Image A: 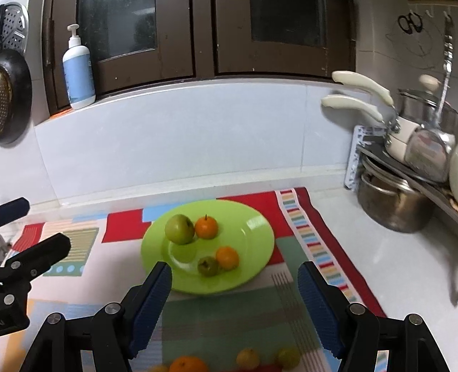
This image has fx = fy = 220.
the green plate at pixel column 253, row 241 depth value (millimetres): 351
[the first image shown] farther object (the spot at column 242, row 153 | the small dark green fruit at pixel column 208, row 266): spot at column 242, row 153
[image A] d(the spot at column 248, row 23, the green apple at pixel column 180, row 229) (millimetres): 437
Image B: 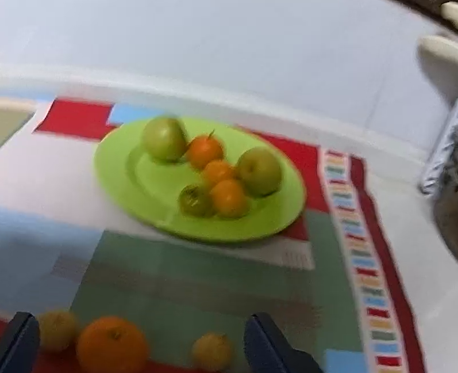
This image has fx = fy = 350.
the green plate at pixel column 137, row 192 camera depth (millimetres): 320
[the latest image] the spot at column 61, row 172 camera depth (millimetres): 334
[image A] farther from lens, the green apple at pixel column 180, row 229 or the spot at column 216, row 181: spot at column 216, row 181
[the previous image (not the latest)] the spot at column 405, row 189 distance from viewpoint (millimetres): 306
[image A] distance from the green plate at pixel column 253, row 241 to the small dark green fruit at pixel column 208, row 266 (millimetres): 95
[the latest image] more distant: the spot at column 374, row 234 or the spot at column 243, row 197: spot at column 374, row 234
